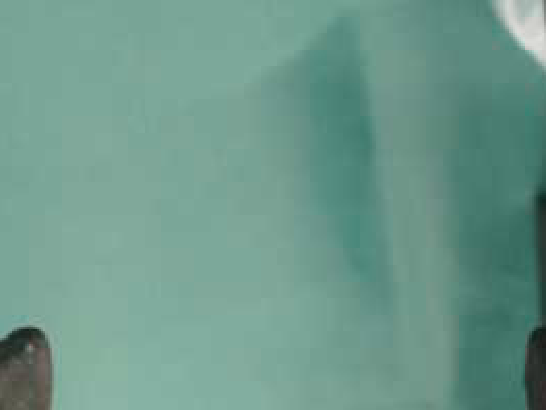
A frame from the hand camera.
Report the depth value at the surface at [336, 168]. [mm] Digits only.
392
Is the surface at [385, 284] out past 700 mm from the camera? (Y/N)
N
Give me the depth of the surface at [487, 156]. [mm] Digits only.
397
